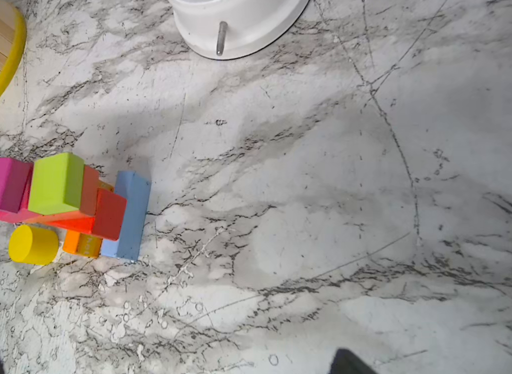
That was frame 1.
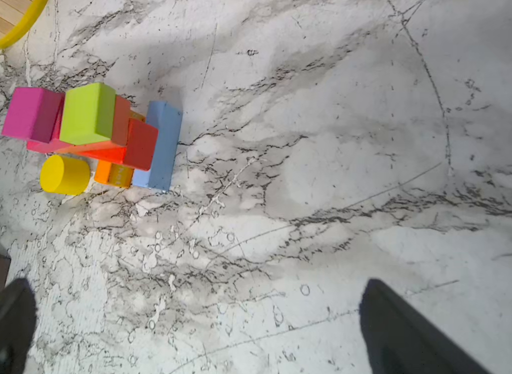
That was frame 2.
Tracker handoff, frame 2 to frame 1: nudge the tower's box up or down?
down
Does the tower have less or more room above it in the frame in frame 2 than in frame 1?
less
